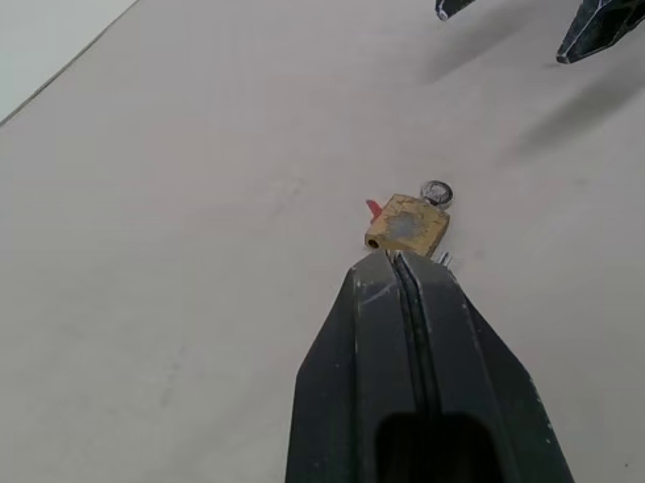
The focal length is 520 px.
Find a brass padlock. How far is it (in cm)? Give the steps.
Position in the image: (410, 224)
Edge pixels: (382, 211), (448, 221)
Apparent size = sqrt((448 - 382)**2 + (221 - 211)**2) = 67 px
True size ~ 2.5 cm
Distance = focal length * true size / apparent size = 520 * 2.5 / 67 = 19.4 cm
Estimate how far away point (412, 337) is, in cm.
6.7
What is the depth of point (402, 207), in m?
0.198
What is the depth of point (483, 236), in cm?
19.7
